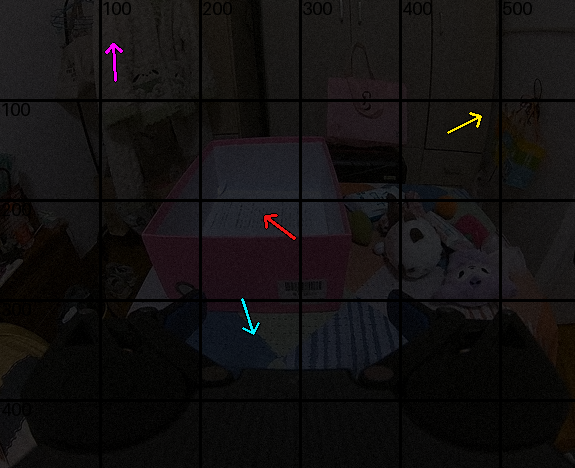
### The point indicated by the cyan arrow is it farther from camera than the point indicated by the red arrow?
nope

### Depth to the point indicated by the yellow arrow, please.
99.6 cm

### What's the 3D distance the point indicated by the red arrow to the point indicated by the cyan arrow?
22.3 cm

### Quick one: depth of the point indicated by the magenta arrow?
59.4 cm

